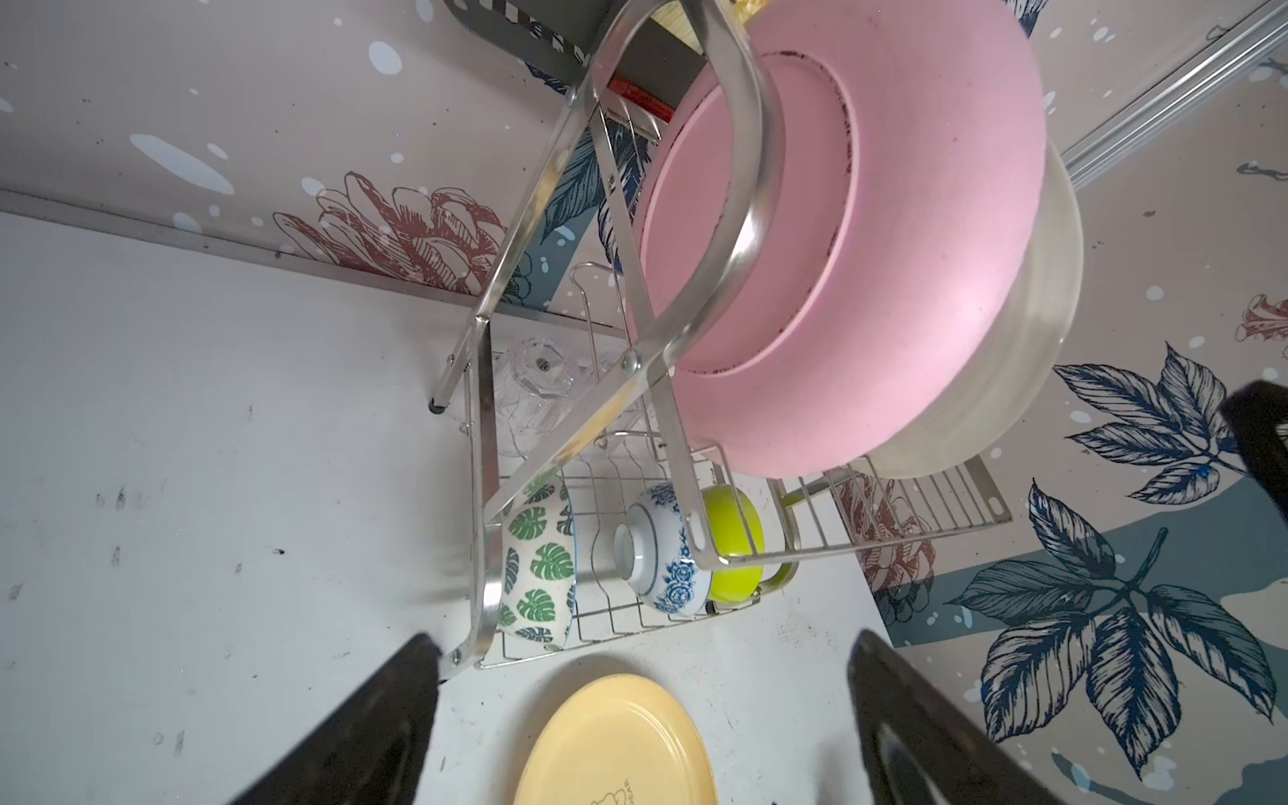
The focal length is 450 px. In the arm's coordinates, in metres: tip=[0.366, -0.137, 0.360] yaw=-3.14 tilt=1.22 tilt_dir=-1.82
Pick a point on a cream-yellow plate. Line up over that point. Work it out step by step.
Cream-yellow plate: at (619, 750)
Where the gripper would land: (360, 747)
Error right in the image ≈ 0.209 m
Error up in the image ≈ 0.002 m
Image right, in the arm's axes = (cos(yaw), sin(yaw)) = (cos(-3.14), sin(-3.14)) = (-1.000, -0.002)
Image up, in the arm's axes = (-sin(yaw), cos(yaw)) = (0.002, -1.000)
Move = error right × image right + error up × image up = 0.209 × (-1.000, -0.002) + 0.002 × (0.002, -1.000) = (-0.209, -0.002) m
Goal = tip + move = (0.366, -0.137) + (-0.209, -0.002) = (0.157, -0.139) m
Length of the move = √((-0.209)² + (-0.002)²) = 0.209 m
Lined up before moving (within 0.02 m)? 0.209 ≥ 0.02, so no
